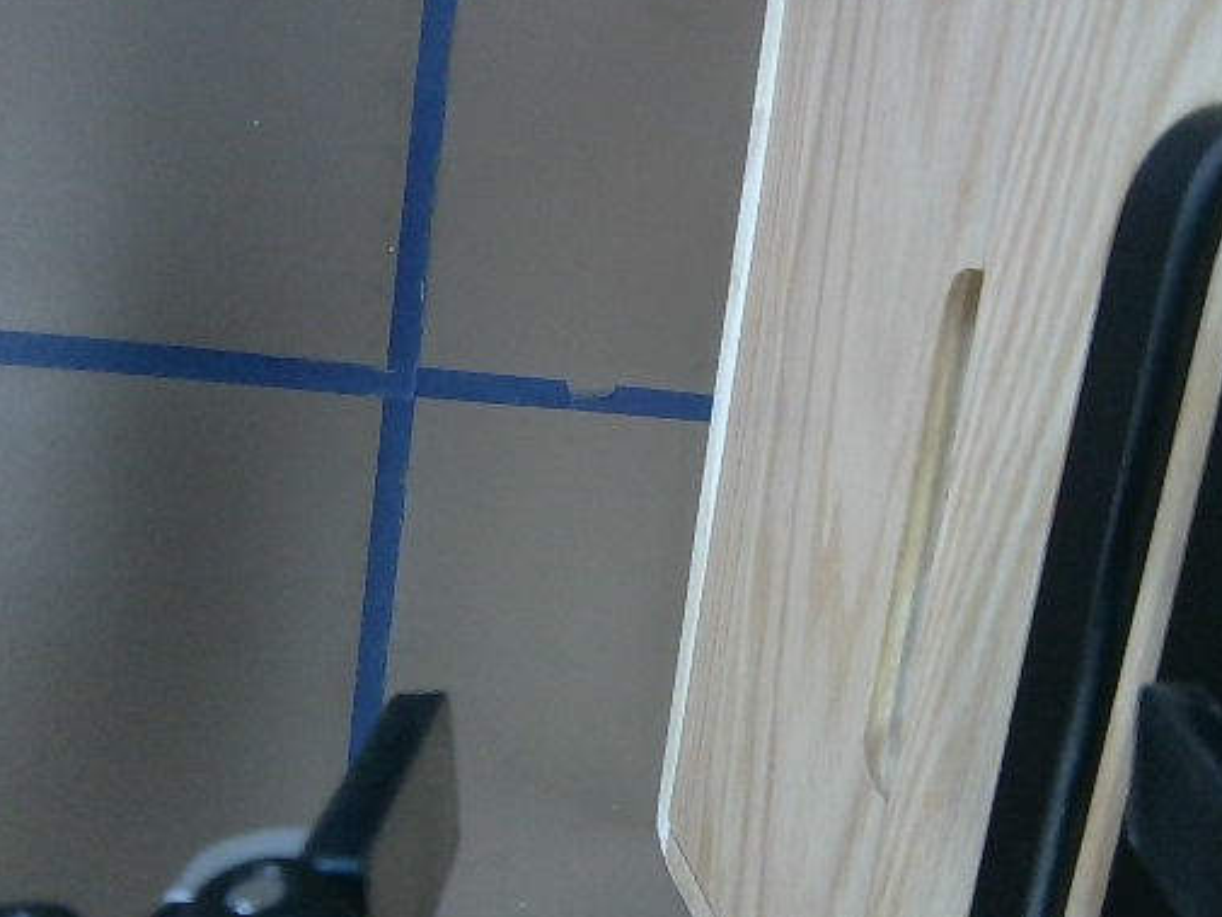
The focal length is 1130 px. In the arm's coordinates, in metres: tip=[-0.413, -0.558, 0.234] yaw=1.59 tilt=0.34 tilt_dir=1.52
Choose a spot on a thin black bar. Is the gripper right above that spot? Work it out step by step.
Thin black bar: at (1102, 598)
Spot straight below the gripper: (523, 415)
Error right in the image ≈ 0.033 m
Error up in the image ≈ 0.021 m (measured parallel to the ground, though from here the point appears below the landing spot)
Image right, in the arm's axes = (cos(yaw), sin(yaw)) = (cos(1.59), sin(1.59)) = (-0.019, 1.000)
Image up, in the arm's axes = (-sin(yaw), cos(yaw)) = (-1.000, -0.019)
Move = error right × image right + error up × image up = 0.033 × (-0.019, 1.000) + 0.021 × (-1.000, -0.019) = (-0.022, 0.033) m
New position = tip + move = (-0.413, -0.558) + (-0.022, 0.033) = (-0.435, -0.525) m
Distance to move = √((-0.022)² + 0.033²) = 0.040 m
Lined up (within 0.02 m)? 0.040 ≥ 0.02, so no
